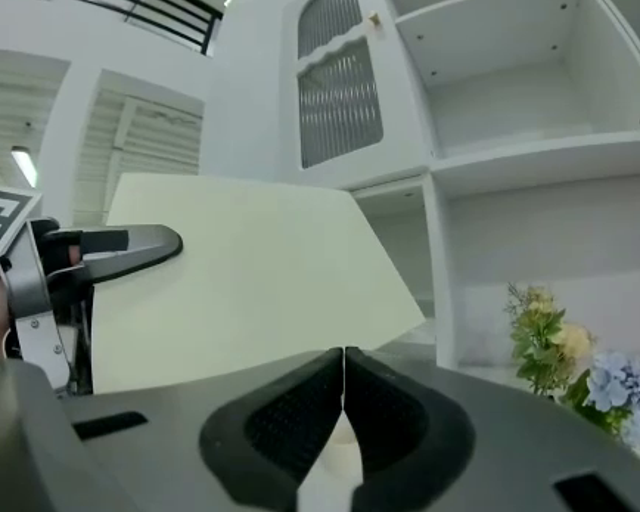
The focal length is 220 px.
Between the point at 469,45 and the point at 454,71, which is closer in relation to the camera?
the point at 469,45

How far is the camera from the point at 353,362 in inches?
3.94

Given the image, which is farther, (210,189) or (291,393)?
(210,189)

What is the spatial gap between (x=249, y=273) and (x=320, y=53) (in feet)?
1.55

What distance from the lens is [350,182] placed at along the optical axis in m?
0.35

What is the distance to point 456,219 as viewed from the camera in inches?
17.99

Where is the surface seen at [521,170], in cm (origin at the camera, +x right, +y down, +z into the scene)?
(31.8, -13.3, 25.4)

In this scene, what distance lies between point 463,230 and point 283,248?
430mm

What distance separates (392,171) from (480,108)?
0.37 m

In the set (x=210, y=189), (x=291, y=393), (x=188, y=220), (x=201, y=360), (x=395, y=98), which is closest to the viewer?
(x=291, y=393)

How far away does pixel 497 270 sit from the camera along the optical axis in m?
0.41

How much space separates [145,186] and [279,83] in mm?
436

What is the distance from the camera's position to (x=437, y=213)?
28.2 centimetres

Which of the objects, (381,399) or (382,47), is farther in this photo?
(382,47)

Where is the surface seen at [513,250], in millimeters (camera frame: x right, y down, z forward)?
(421, -6, 380)

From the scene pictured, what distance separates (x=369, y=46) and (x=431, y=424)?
498 millimetres

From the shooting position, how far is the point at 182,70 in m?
1.14

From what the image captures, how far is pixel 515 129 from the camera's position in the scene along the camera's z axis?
344mm

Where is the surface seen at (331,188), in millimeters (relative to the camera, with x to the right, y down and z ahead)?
(18, -117, 371)

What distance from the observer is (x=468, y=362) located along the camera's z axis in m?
0.45

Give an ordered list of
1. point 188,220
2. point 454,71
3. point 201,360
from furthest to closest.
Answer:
1. point 454,71
2. point 188,220
3. point 201,360

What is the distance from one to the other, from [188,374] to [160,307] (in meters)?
0.05

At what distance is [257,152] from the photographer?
0.90 meters
